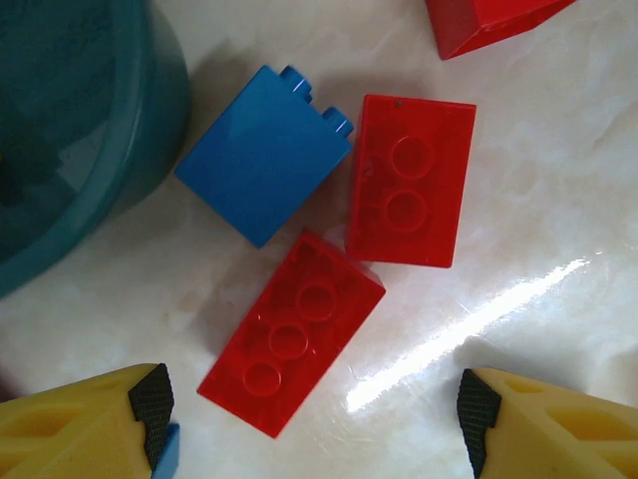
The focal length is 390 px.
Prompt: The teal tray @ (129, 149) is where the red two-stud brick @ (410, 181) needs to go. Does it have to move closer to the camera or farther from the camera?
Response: closer

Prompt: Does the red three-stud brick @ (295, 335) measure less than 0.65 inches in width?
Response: no

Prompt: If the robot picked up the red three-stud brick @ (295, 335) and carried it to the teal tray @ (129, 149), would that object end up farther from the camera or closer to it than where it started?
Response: closer

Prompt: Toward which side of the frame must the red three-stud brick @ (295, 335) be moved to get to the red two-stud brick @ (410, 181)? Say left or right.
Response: right

